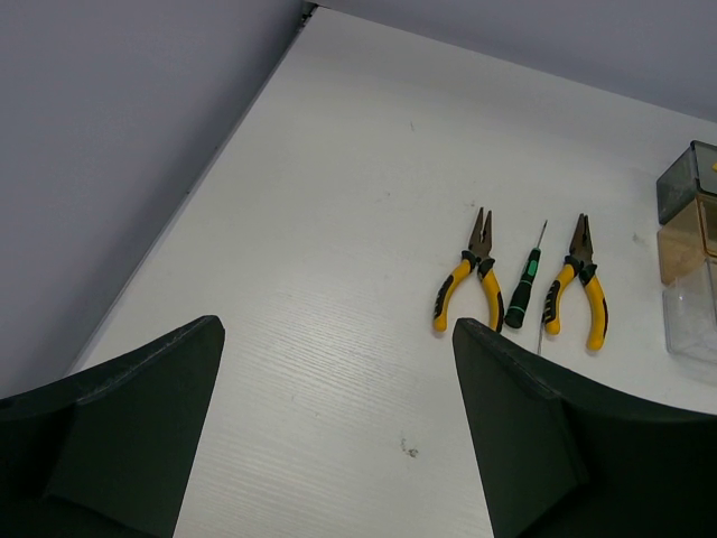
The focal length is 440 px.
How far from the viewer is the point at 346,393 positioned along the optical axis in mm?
377

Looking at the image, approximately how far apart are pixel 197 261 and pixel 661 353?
462mm

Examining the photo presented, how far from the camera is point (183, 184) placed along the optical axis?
0.503 meters

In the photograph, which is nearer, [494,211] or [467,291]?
[467,291]

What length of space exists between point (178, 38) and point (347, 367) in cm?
35.4

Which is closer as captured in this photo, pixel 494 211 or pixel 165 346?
pixel 165 346

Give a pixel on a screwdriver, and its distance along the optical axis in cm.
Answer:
(523, 289), 43.0 cm

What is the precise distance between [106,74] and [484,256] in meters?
0.375

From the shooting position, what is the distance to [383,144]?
1.727ft

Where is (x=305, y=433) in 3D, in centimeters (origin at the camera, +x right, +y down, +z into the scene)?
(-4.0, 12.9, 35.9)

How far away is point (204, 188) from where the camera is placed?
18.55 inches

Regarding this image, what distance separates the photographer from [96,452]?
78 mm

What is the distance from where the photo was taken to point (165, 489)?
4.17 inches

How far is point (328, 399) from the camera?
0.374 m

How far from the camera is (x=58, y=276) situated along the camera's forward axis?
0.368 metres

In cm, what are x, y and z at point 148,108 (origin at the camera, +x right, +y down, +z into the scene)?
(-19.5, -15.9, 41.1)

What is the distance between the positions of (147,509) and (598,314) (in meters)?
0.435

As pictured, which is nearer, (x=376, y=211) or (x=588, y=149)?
(x=376, y=211)
